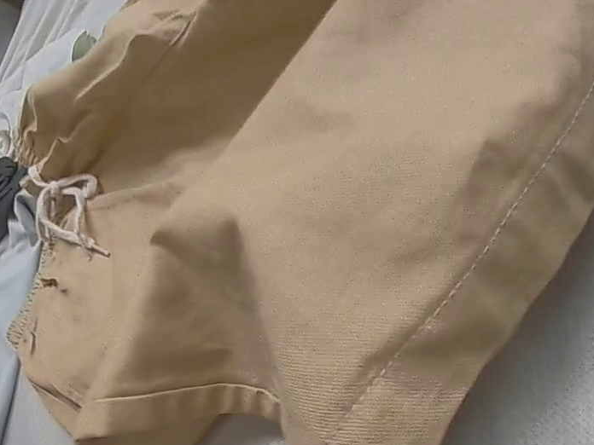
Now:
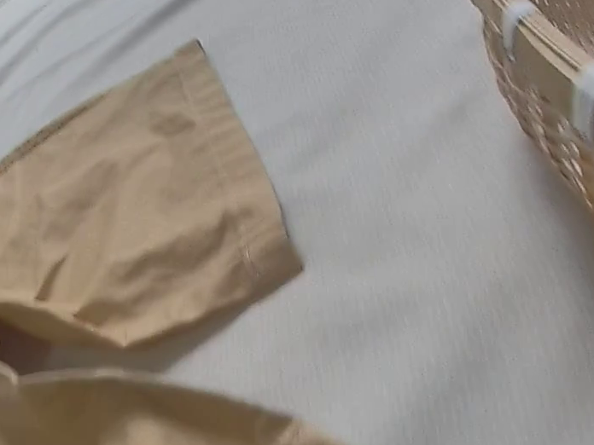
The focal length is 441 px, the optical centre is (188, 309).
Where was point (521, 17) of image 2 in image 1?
moved
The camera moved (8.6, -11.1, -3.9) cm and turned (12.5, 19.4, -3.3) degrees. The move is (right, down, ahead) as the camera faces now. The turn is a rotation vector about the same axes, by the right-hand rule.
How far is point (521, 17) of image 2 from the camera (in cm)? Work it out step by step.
In image 1: it moved, so can't triangulate
Depth ≈ 8.4 cm
